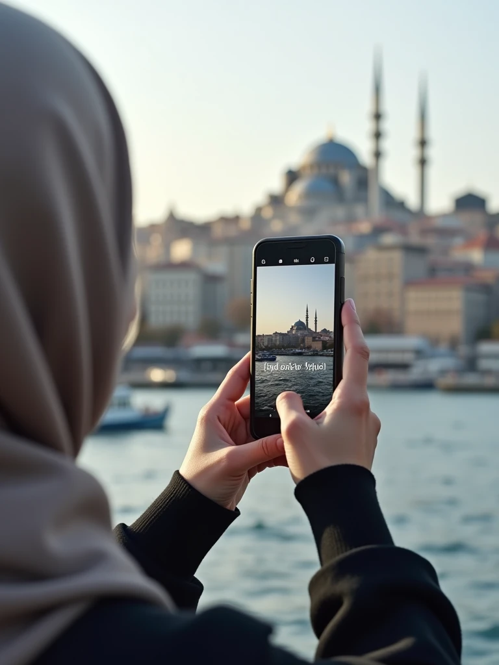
Tell me how far it is between the point at <84, 191> and the black smartphone located at <296, 325>. Report lengths in centimeters. Just the number.
38.8
Tell me how far it is between the point at <334, 313> and the point at <120, 145>. Report lengths in centimeters. Just the number.
33.5
The black smartphone located at <296, 325> is how far from the camera in centimeters? Just the number.
135.2
What depth would a depth sensor at the camera report for the point at <334, 313> in centimeters? Just the number.
132.9
distance from camera to the point at <120, 145> in centimeters? Just the number.
103.4
What's the depth to the point at <32, 538> in centimeters? Just the number.
93.5
distance from camera to the point at <84, 191> in centimeters? Just the number.
98.9
